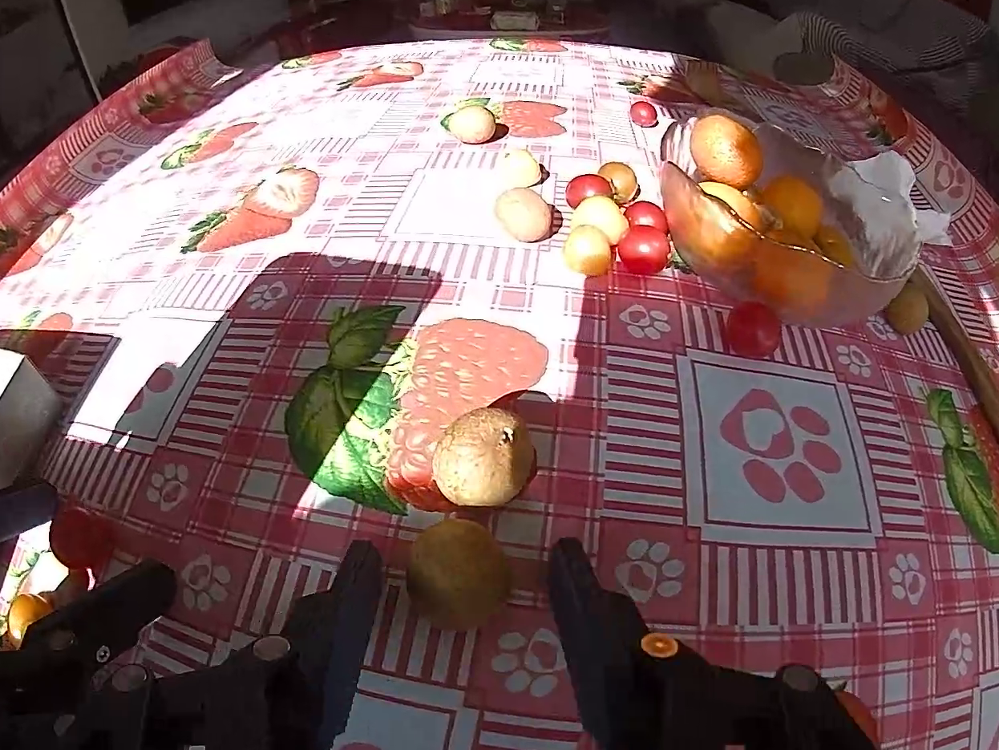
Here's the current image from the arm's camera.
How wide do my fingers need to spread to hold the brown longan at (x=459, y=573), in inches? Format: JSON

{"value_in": 1.0}

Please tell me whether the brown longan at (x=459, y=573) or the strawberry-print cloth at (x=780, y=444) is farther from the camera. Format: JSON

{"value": "strawberry-print cloth"}

